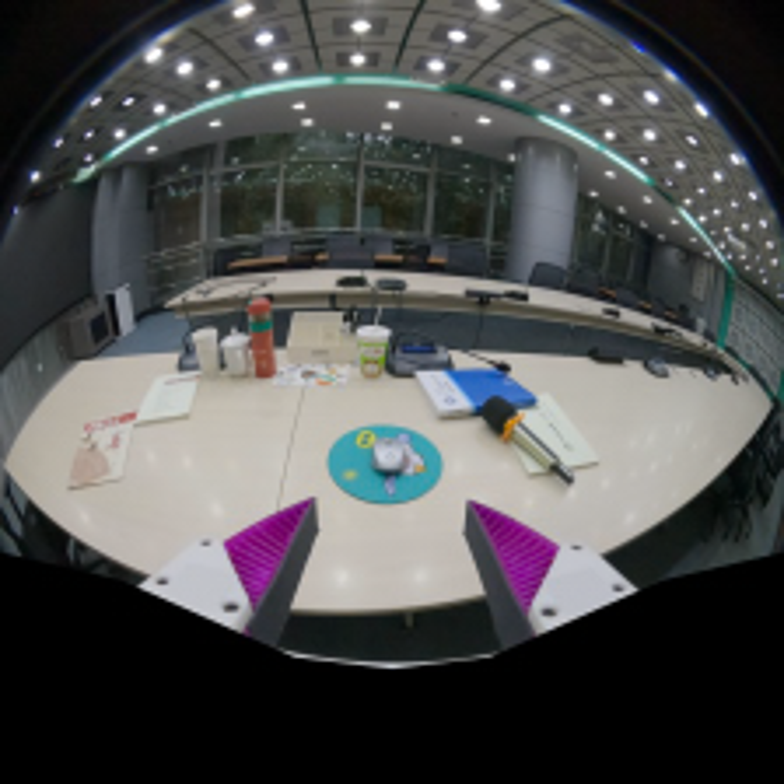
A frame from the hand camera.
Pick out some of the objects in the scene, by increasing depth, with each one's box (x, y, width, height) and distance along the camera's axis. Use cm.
white computer mouse: [371, 438, 35, 34]; 55.8 cm
round teal mouse pad: [329, 424, 112, 80]; 58.6 cm
black microphone: [480, 396, 94, 87]; 63.3 cm
white notebook: [136, 374, 64, 50]; 69.1 cm
white notebook: [511, 392, 87, 80]; 72.3 cm
red thermos bottle: [248, 298, 28, 80]; 74.5 cm
green and white cup: [357, 326, 35, 52]; 80.9 cm
blue folder: [444, 368, 92, 45]; 81.0 cm
beige box: [287, 312, 70, 52]; 94.5 cm

